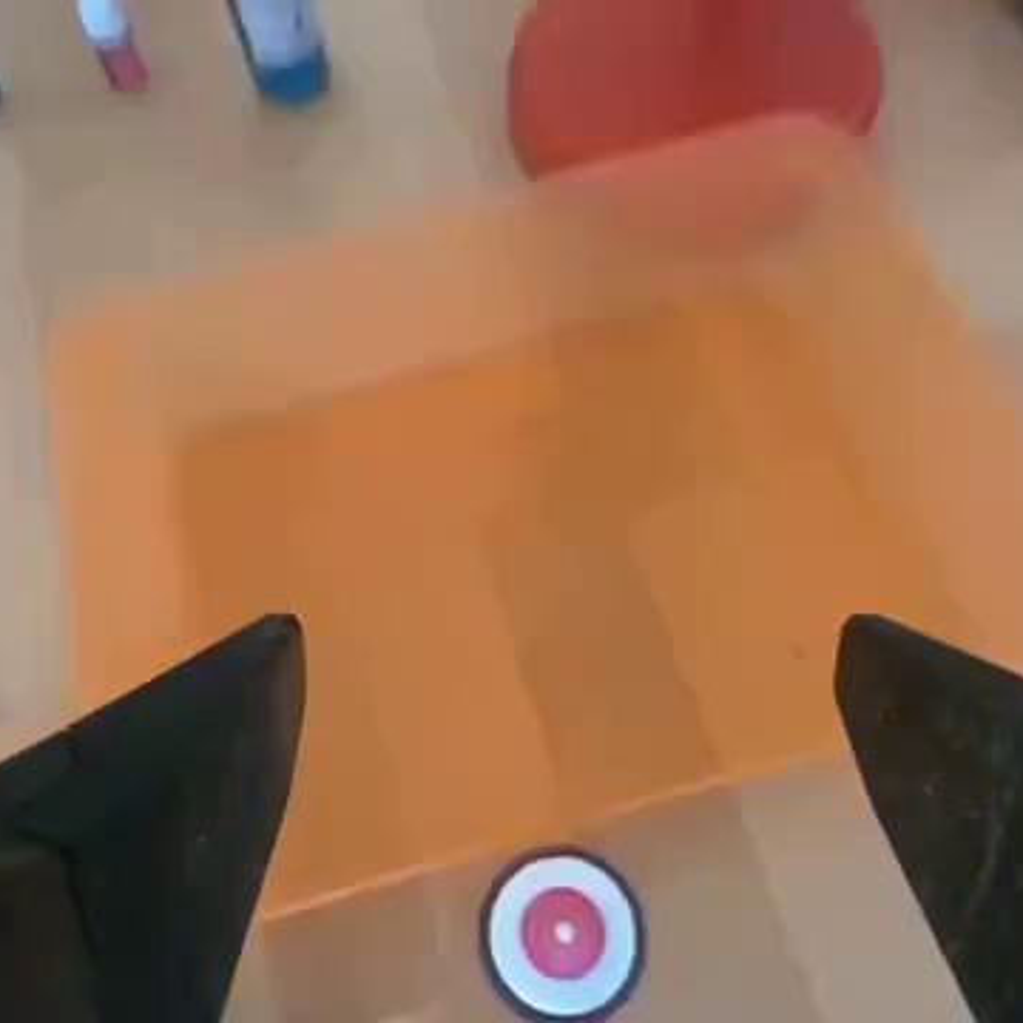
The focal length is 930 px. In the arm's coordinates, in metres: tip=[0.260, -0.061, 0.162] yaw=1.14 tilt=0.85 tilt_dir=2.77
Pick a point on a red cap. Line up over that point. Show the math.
Red cap: at (561, 933)
Going straight down, the gripper lands at: (547, 862)
Error right in the image ≈ 0.003 m
Error up in the image ≈ -0.018 m
Image right, in the arm's axes = (cos(yaw), sin(yaw)) = (cos(1.14), sin(1.14)) = (0.418, 0.909)
Image up, in the arm's axes = (-sin(yaw), cos(yaw)) = (-0.909, 0.418)
Move = error right × image right + error up × image up = 0.003 × (0.418, 0.909) + (-0.018) × (-0.909, 0.418) = (0.018, -0.005) m
New position = tip + move = (0.260, -0.061) + (0.018, -0.005) = (0.278, -0.066) m
Distance to move = √(0.018² + (-0.005)²) = 0.019 m
Lined up before the move (within 0.02 m)? 0.019 < 0.02, so yes
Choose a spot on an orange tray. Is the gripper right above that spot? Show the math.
Orange tray: at (552, 541)
Going straight down, the gripper lands at: (547, 862)
Error right in the image ≈ 0.005 m
Error up in the image ≈ 0.099 m
Image right, in the arm's axes = (cos(yaw), sin(yaw)) = (cos(1.14), sin(1.14)) = (0.418, 0.909)
Image up, in the arm's axes = (-sin(yaw), cos(yaw)) = (-0.909, 0.418)
Move = error right × image right + error up × image up = 0.005 × (0.418, 0.909) + 0.099 × (-0.909, 0.418) = (-0.088, 0.046) m
New position = tip + move = (0.260, -0.061) + (-0.088, 0.046) = (0.172, -0.015) m
Distance to move = √((-0.088)² + 0.046²) = 0.099 m
Lined up (within 0.02 m)? 0.099 ≥ 0.02, so no
